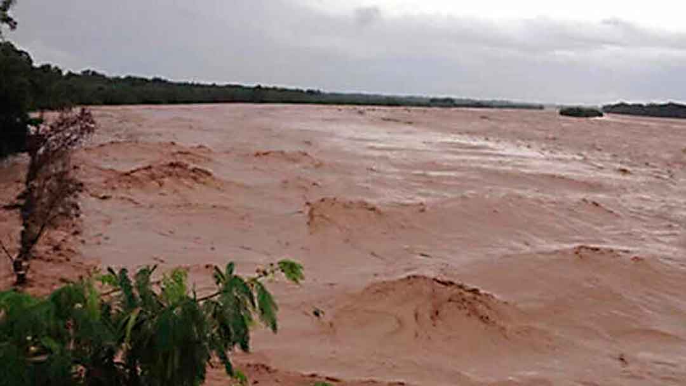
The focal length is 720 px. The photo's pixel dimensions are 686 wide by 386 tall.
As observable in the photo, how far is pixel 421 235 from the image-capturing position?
8367 mm

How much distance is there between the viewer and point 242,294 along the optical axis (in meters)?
2.44

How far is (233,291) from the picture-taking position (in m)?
2.42

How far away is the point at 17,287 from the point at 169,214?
10.6ft

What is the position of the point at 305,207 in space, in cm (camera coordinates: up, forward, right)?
(-19, 941, -49)

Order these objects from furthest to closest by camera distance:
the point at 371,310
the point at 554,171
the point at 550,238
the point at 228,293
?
the point at 554,171
the point at 550,238
the point at 371,310
the point at 228,293

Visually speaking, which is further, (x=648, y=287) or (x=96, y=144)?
(x=96, y=144)

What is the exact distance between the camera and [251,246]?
25.1 feet

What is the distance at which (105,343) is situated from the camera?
225 centimetres

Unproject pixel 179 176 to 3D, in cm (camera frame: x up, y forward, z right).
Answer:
(24, 1042, -238)

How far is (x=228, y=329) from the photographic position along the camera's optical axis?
2.39 meters

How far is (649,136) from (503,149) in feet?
32.8

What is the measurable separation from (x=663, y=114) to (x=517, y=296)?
41.8 meters

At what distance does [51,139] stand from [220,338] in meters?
5.18

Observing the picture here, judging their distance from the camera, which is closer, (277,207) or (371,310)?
(371,310)

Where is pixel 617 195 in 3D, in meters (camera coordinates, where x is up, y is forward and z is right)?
(-0.04, 12.02, 4.60)

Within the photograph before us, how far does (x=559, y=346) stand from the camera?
5367mm

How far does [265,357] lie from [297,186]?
6.13 meters

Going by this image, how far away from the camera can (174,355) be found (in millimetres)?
2236

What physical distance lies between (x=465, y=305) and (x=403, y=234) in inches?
104

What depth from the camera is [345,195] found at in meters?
10.2

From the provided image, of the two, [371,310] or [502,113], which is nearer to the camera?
[371,310]

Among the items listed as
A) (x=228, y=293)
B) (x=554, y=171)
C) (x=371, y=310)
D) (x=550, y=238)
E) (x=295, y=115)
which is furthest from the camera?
(x=295, y=115)
